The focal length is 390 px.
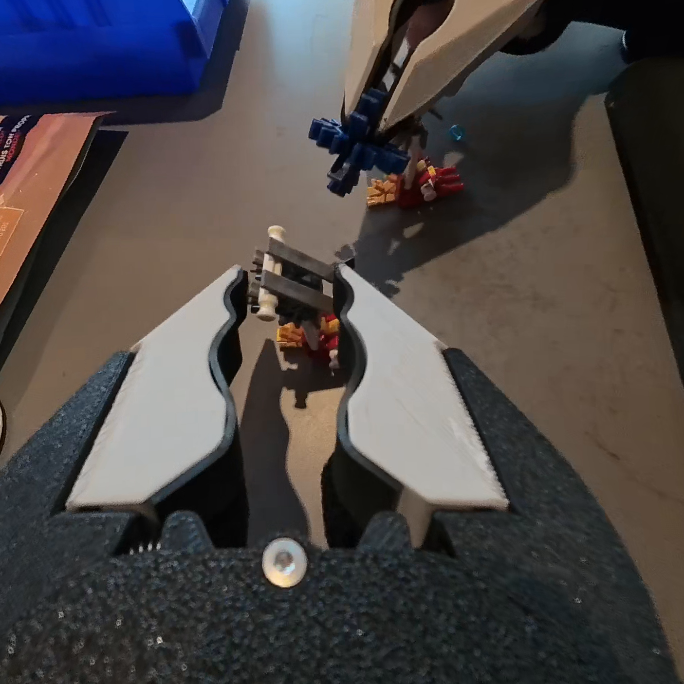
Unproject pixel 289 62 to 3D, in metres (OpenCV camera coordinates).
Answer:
(-0.040, -0.203, 0.265)

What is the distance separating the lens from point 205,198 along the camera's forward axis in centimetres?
22.2

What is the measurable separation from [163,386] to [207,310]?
2.9 cm

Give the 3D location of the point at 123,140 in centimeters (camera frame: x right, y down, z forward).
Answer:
(-15.2, -13.9, 24.1)

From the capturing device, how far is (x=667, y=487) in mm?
168

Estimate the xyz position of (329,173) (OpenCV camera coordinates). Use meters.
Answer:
(-0.006, -0.063, 0.141)

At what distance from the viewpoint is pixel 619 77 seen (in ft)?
0.767

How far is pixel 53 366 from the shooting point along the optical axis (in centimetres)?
18.4

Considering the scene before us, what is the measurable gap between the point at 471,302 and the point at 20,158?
27.6cm

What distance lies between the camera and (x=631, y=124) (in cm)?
22.1

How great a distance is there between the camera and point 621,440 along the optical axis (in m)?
0.174

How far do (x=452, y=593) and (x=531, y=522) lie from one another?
20mm

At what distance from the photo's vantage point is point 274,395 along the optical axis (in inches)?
7.08

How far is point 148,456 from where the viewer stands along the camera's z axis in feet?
0.219

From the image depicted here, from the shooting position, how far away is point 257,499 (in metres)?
0.165

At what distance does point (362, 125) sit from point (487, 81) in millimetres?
178
